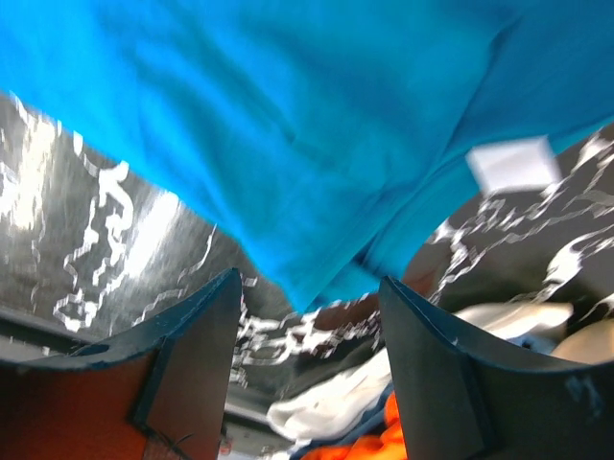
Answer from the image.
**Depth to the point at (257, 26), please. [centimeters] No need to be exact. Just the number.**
12

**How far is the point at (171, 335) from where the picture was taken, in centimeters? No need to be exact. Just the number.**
8

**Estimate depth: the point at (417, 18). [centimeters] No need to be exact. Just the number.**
11

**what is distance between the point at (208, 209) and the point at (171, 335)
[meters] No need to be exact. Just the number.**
0.09

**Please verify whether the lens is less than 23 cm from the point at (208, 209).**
Yes.

